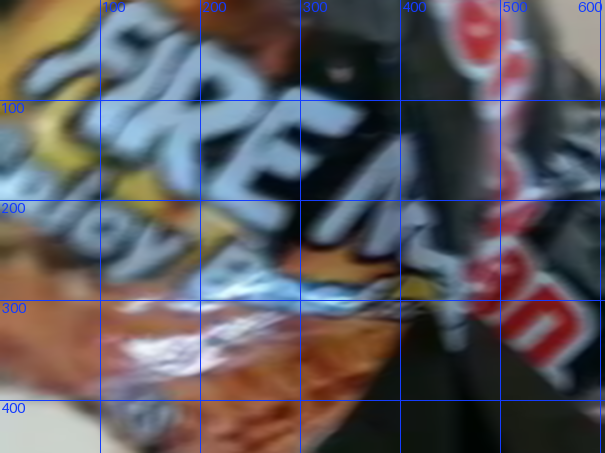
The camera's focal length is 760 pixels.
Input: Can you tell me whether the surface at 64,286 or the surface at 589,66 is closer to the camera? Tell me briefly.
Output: The surface at 64,286 is the nearer one.
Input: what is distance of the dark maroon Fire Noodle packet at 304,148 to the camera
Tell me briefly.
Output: Somewhere near 9.7 cm.
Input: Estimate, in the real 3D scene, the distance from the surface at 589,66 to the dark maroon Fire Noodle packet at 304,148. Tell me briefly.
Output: 6.5 cm or so.
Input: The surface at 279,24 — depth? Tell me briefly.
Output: About 9.3 cm.
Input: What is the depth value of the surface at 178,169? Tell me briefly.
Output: About 9.8 cm from the camera.
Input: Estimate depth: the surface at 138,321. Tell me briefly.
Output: Looks like 10.6 cm.
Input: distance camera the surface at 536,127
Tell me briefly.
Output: 10.1 cm from the camera.
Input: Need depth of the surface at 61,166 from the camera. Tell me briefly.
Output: About 9.8 cm.
